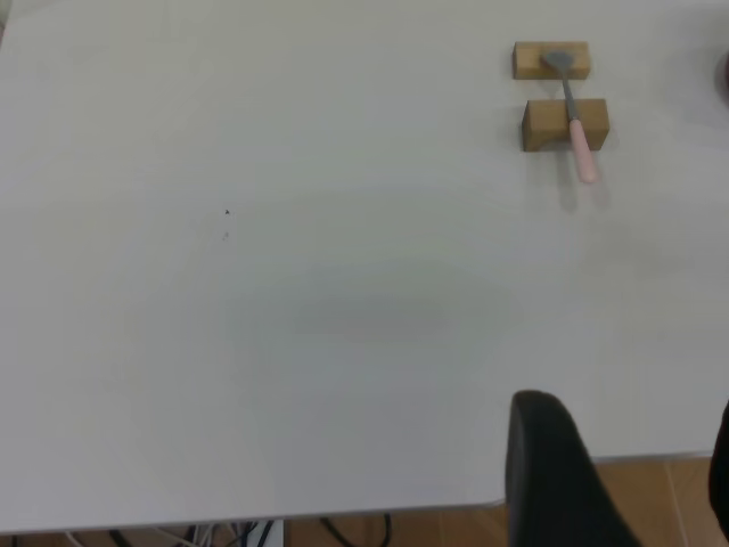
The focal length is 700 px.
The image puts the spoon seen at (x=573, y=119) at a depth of 54.0 cm.
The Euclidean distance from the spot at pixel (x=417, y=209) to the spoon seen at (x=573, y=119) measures 13.7 cm.
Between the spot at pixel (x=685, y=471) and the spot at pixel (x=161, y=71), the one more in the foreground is the spot at pixel (x=161, y=71).
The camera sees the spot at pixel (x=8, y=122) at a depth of 60.3 cm.
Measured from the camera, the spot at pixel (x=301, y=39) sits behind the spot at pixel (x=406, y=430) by 15.8 cm.
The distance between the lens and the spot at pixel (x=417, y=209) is 55.1 cm.
